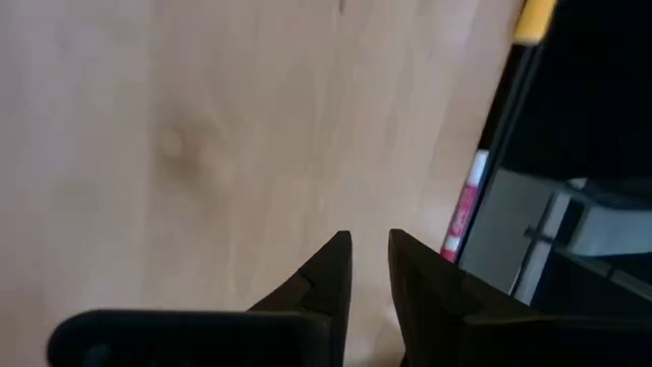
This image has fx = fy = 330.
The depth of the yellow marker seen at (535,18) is 25.2 centimetres.
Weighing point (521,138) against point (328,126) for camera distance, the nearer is point (328,126).
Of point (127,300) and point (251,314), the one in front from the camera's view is point (251,314).
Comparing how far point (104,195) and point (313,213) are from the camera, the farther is point (313,213).
